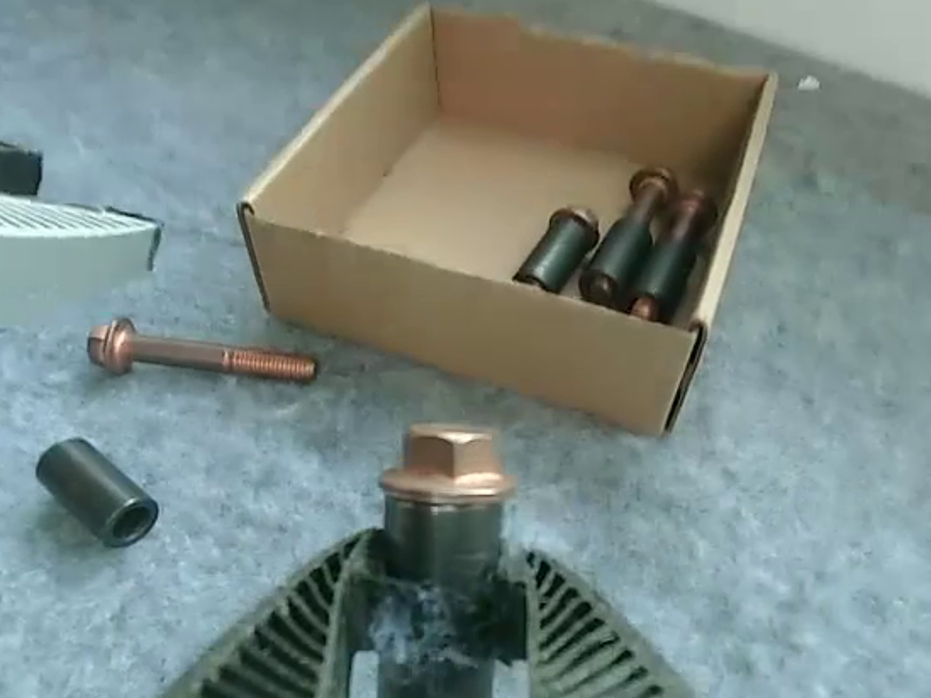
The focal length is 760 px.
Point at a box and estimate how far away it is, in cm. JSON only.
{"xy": [450, 321], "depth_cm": 24.7}
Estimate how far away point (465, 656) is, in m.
0.112
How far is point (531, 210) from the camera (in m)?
0.323
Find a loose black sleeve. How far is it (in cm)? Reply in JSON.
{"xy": [97, 492], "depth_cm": 21.9}
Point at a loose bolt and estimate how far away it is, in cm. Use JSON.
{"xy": [202, 358], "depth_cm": 26.0}
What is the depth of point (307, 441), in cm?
24.9
